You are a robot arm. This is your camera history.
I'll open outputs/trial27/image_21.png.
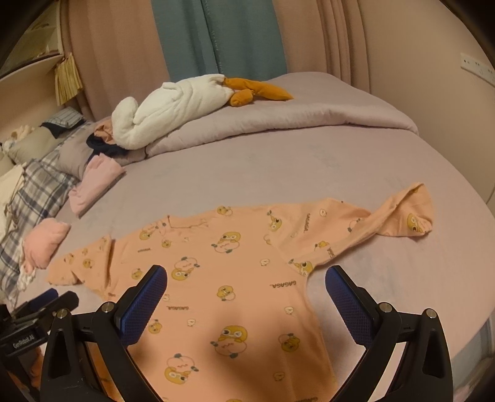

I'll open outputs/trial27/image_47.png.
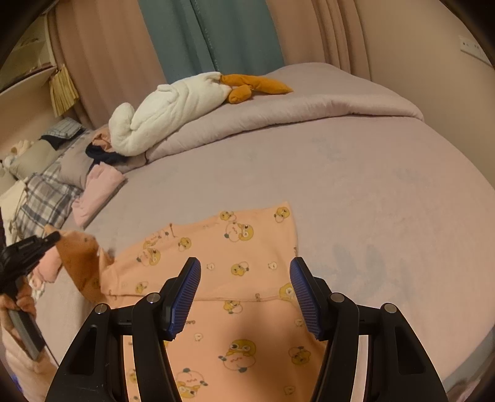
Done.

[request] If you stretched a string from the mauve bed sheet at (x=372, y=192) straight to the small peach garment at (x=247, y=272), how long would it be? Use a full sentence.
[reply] The segment joining the mauve bed sheet at (x=372, y=192) and the small peach garment at (x=247, y=272) has a length of 260 millimetres.
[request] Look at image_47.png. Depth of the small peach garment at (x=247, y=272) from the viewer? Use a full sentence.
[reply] Measured from the camera, the small peach garment at (x=247, y=272) is 259 millimetres away.
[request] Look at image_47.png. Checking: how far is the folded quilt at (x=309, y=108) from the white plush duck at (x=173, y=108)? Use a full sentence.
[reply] A straight line from the folded quilt at (x=309, y=108) to the white plush duck at (x=173, y=108) would be 458 millimetres long.
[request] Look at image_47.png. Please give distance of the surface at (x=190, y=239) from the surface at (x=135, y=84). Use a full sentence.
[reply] From the surface at (x=190, y=239) to the surface at (x=135, y=84) it is 1417 millimetres.
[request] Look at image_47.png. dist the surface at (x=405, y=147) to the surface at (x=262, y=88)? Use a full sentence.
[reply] A string stretched from the surface at (x=405, y=147) to the surface at (x=262, y=88) would measure 586 millimetres.
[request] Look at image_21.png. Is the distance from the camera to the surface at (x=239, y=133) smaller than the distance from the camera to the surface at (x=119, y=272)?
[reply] no
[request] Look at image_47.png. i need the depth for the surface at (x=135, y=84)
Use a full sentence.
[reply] The camera is separated from the surface at (x=135, y=84) by 1003 millimetres.
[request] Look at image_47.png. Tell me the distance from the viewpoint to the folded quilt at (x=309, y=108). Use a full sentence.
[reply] Looking through the camera, the folded quilt at (x=309, y=108) is about 510 millimetres away.
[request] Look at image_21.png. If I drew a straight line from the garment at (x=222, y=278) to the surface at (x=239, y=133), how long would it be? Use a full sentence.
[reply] The surface at (x=239, y=133) lies at a distance from the garment at (x=222, y=278) of about 495 millimetres.
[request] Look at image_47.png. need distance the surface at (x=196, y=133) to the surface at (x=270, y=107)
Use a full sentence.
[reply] Going straight from the surface at (x=196, y=133) to the surface at (x=270, y=107) covers 260 millimetres.
